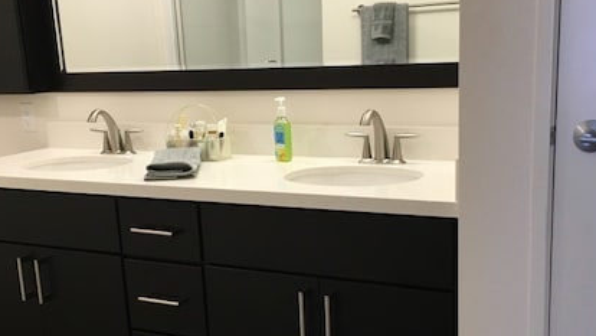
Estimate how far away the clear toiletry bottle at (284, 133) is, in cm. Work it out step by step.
Edge pixels: (281, 96), (284, 162)
Physical span ≈ 21.6 cm
Span in the image = √((284 - 281)² + (162 - 96)²) = 66 px
Focal length ≈ 780 px
Depth = focal length × physical span / span in the image = 780 × 21.6 / 66 = 255.3 cm
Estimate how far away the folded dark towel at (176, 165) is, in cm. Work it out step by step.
Edge pixels: (146, 166), (201, 163)
Physical span ≈ 17.1 cm
Span in the image = √((201 - 146)² + (166 - 163)²) = 55 px
Depth = focal length × physical span / span in the image = 780 × 17.1 / 55 = 242.5 cm
